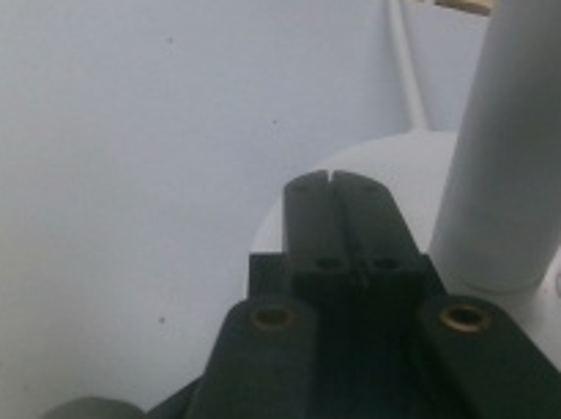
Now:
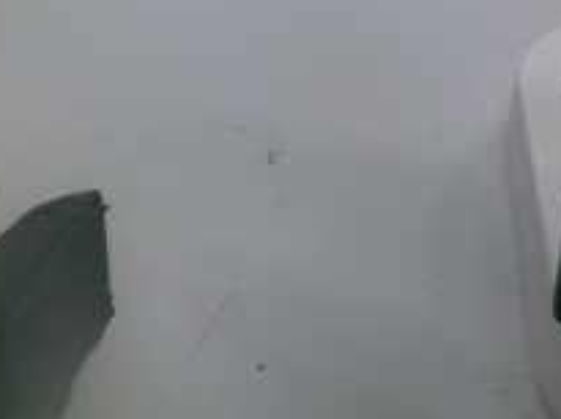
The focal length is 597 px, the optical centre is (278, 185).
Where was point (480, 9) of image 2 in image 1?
[248, 84]
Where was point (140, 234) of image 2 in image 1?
out of view
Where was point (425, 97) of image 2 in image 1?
[154, 247]
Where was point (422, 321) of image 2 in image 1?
out of view
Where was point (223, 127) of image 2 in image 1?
out of view
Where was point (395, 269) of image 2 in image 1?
out of view
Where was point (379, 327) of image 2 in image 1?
out of view
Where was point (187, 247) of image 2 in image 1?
out of view
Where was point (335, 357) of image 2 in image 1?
out of view
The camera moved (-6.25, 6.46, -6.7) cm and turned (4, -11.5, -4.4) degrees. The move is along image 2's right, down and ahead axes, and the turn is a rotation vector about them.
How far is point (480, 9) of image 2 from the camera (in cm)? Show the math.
Same point in image 1: (248, 84)
Lens distortion: small
With the camera's turn undone = (248, 84) rotated by (-4, 11.5, 4.4) degrees = (374, 128)
Parallax in y = 128 - 9 = 119 px
Pixels from centre = 128 - 185 = -57 px
Depth = (focal length * move down - pixels from centre * move ahead) / parallax = (597 * 6.46 - (-57) * (-6.7)) / 119 = (3856.62 - 381.9) / 119 = 3474.72 / 119 = 29.2 cm
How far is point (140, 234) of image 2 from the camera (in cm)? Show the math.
Same point in image 1: out of view, so can't triangulate
Depth by eye ≈ 20.3 cm
